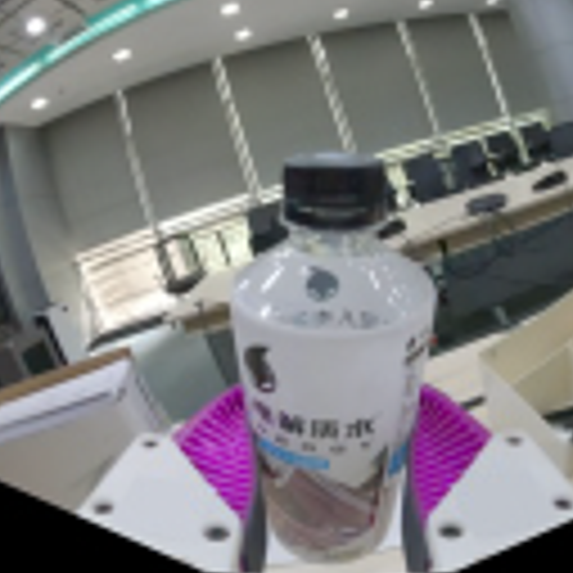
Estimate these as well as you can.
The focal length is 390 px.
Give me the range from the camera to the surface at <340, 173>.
9 centimeters
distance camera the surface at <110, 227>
493 centimeters
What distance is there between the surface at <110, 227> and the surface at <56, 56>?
251 centimeters
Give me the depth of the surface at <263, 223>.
441 centimeters
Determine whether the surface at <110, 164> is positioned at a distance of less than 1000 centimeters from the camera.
yep
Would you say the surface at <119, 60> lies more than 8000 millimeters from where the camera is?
nope
